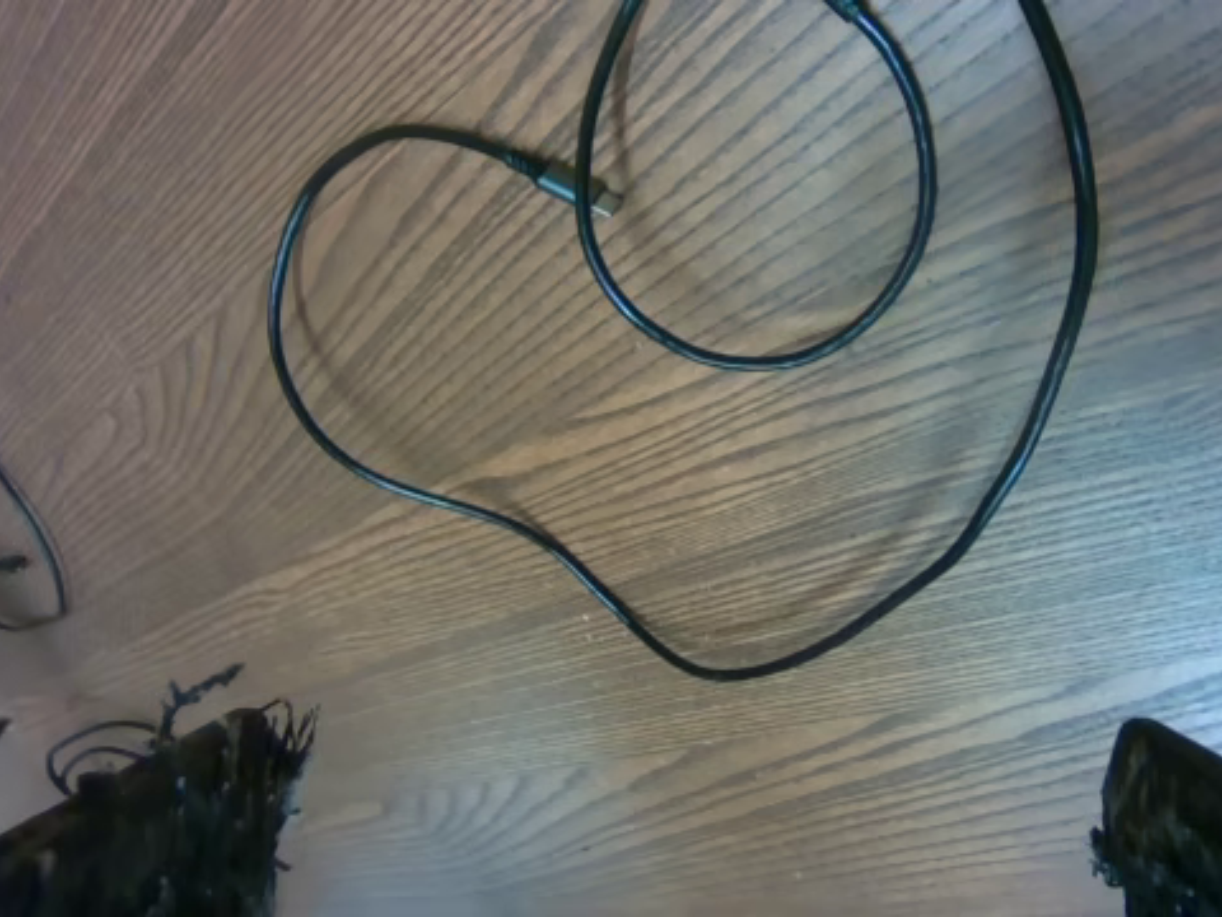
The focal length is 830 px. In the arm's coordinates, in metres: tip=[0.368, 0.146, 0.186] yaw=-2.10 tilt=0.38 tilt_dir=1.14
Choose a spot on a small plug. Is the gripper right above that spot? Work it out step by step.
Small plug: at (553, 182)
Where the gripper would land: (945, 307)
Error right in the image ~ -0.137 m
Error up in the image ~ 0.030 m
Image right, in the arm's axes = (cos(yaw), sin(yaw)) = (cos(-2.10), sin(-2.10)) = (-0.505, -0.863)
Image up, in the arm's axes = (-sin(yaw), cos(yaw)) = (0.863, -0.505)
Move = error right * image right + error up * image up = -0.137 * (-0.505, -0.863) + 0.030 * (0.863, -0.505) = (0.095, 0.103) m
Goal = tip + move = (0.368, 0.146) + (0.095, 0.103) = (0.463, 0.249) m
Length of the move = sqrt(0.095**2 + 0.103**2) = 0.140 m
Lined up (within 0.02 m)? 0.140 >= 0.02, so no
